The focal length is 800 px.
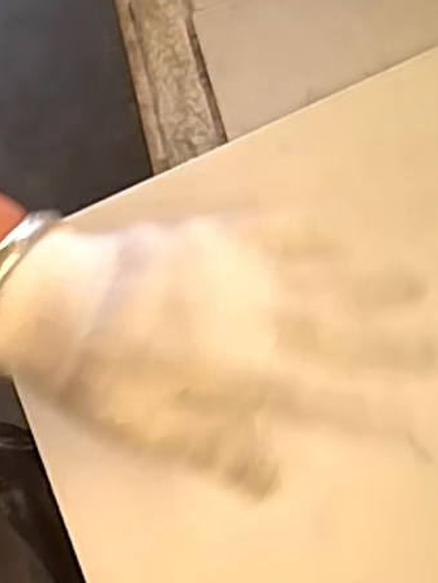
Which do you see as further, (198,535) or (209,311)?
(198,535)

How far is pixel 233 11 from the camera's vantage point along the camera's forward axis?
46.3 centimetres

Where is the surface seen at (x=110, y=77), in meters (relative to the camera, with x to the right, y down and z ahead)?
(-0.195, -0.384, 1.424)

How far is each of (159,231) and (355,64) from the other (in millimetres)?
178

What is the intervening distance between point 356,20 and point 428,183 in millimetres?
136

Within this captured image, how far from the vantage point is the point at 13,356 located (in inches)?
12.16

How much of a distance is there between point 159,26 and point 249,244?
0.687ft

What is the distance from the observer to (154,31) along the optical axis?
1.559 ft

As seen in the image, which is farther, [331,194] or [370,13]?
[370,13]

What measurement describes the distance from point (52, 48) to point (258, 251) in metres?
1.22

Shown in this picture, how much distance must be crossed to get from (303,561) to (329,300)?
128 millimetres

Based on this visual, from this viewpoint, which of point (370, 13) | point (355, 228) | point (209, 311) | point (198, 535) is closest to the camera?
point (209, 311)

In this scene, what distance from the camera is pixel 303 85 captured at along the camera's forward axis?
43.6cm

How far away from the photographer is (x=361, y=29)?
1.464ft

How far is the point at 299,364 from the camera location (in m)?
0.31

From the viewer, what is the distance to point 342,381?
1.026 ft

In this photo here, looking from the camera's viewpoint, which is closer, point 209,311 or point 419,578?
point 209,311

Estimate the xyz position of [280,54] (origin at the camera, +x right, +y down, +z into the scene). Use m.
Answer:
(0.035, -0.136, 0.446)

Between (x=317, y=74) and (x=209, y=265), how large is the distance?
177 mm

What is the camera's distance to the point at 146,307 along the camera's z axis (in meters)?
0.29

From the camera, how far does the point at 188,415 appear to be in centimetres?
30.2

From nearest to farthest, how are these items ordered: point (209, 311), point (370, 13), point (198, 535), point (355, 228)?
point (209, 311)
point (355, 228)
point (198, 535)
point (370, 13)

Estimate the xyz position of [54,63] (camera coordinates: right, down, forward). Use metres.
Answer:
(-0.298, -0.413, 1.443)
